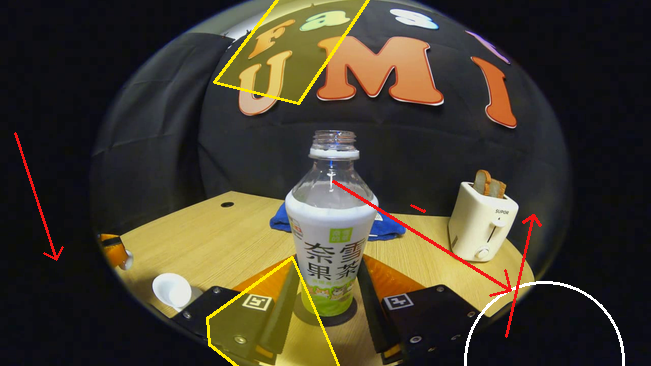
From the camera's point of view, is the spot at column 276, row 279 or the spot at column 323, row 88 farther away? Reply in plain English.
The spot at column 323, row 88 lies farther out.

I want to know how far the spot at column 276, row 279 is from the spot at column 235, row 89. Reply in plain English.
I'd say 77.0 cm.

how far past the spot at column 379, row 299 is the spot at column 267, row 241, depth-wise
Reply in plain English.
That's about 24.9 cm.

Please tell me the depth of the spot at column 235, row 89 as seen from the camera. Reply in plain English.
Approximately 48.6 cm.

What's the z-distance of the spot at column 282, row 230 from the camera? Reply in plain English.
That's 35.9 cm.

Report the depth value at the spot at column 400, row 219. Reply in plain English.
Depth: 40.6 cm.

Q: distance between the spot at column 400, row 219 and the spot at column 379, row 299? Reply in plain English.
I'd say 38.2 cm.

